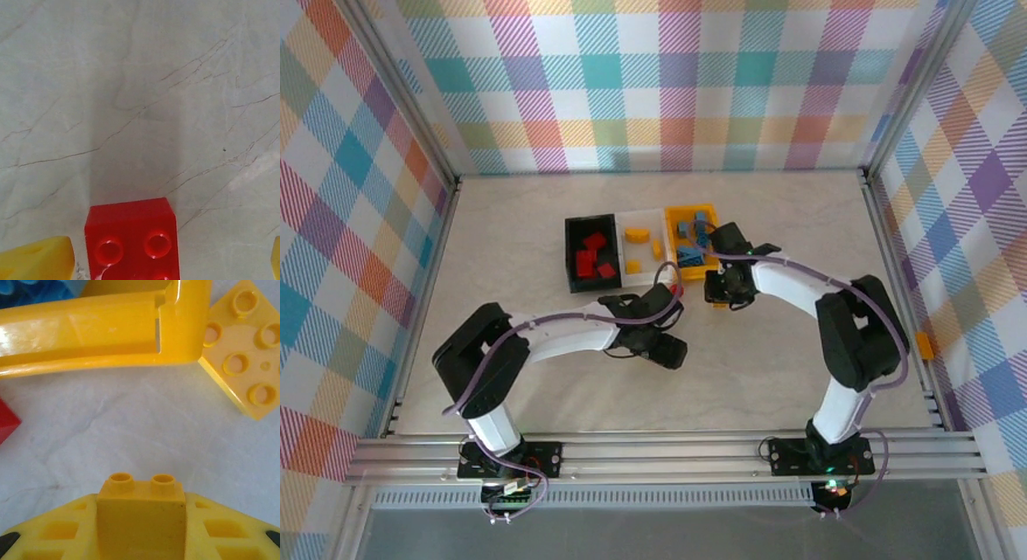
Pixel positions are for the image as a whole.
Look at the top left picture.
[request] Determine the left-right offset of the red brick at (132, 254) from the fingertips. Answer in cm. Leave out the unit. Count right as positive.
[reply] -1.4
